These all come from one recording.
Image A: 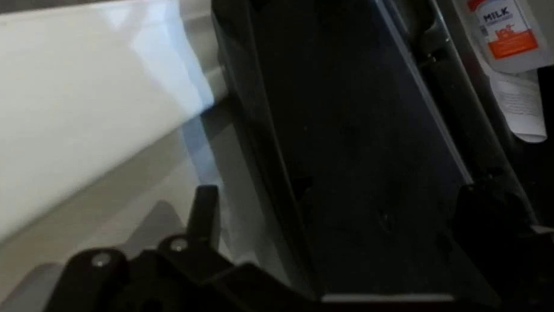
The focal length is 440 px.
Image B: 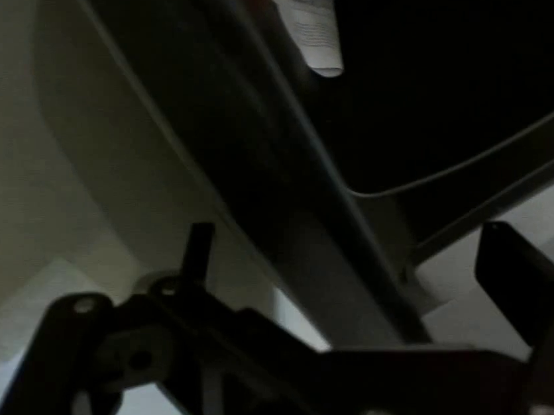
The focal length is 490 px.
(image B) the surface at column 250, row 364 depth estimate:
8.4 cm.
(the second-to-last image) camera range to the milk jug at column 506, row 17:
65.0 cm.
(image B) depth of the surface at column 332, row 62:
66.8 cm.
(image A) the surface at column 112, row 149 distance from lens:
14.1 cm.
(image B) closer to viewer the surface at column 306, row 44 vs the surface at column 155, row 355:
The surface at column 155, row 355.
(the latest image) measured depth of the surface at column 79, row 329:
9.8 cm.
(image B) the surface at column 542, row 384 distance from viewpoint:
8.1 cm.
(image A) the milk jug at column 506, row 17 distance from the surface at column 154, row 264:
68.7 cm.
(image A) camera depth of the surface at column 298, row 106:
26.5 cm.
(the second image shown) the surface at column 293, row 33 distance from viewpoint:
66.6 cm.
